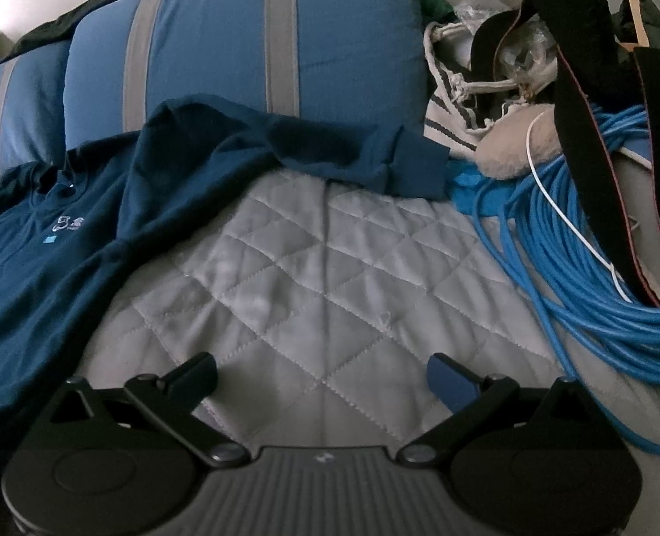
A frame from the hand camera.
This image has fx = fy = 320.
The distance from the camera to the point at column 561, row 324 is 16 centimeters.
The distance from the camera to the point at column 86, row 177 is 35 centimeters.
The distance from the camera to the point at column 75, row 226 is 28 centimeters.
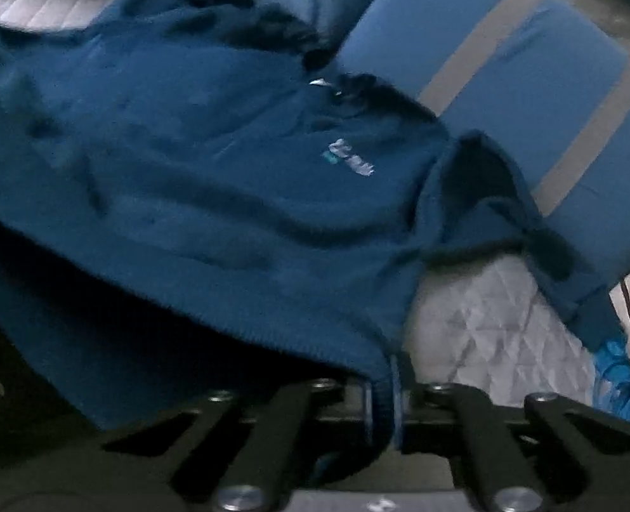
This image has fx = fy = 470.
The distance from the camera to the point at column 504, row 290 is 53 centimeters.
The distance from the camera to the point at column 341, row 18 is 68 centimeters.
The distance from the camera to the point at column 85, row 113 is 41 centimeters.
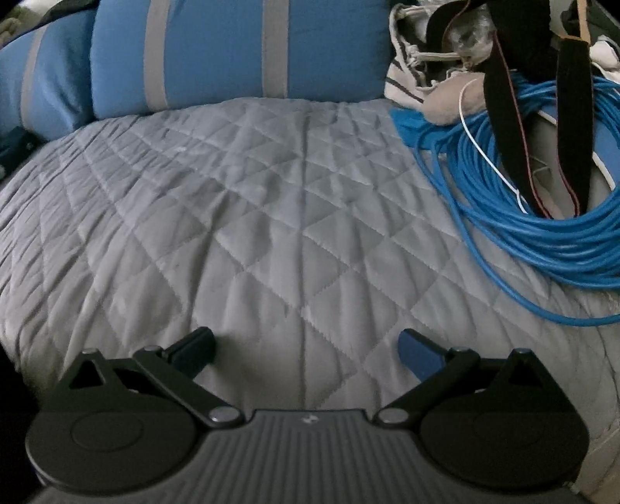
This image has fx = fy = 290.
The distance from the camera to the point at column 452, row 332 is 15 centimeters.
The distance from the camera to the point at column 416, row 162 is 29 centimeters.
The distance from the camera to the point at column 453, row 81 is 29 centimeters.
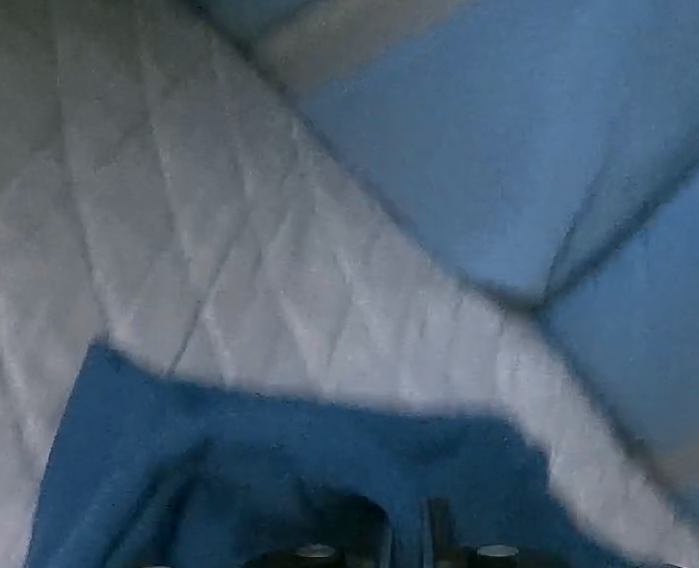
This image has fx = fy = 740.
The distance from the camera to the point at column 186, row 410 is 22 centimeters.
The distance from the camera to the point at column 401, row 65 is 33 centimeters.
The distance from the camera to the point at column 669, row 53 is 32 centimeters.
